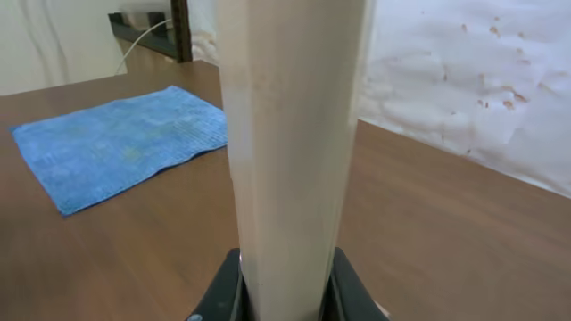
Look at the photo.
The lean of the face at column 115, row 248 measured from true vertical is 90°.
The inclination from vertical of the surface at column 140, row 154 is 89°.
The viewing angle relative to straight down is 56°.
